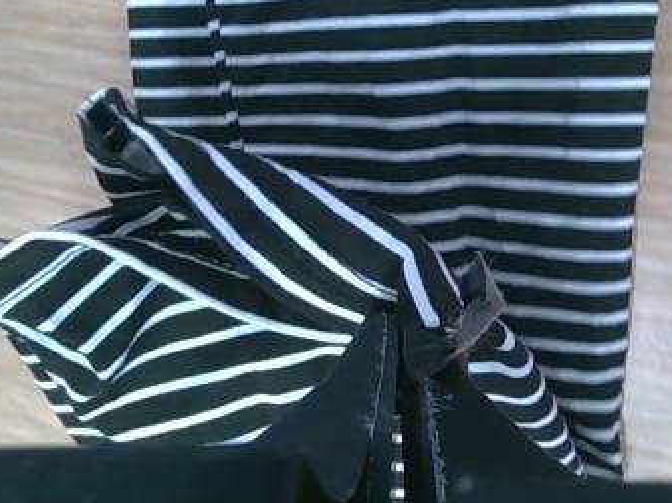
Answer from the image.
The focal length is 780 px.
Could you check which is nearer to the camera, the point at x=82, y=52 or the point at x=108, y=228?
Pretty sure it's the point at x=108, y=228.
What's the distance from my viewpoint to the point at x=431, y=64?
About 22.0cm.
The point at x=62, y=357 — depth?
It's about 21.0cm away.
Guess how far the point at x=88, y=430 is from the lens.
About 22.9cm from the camera.
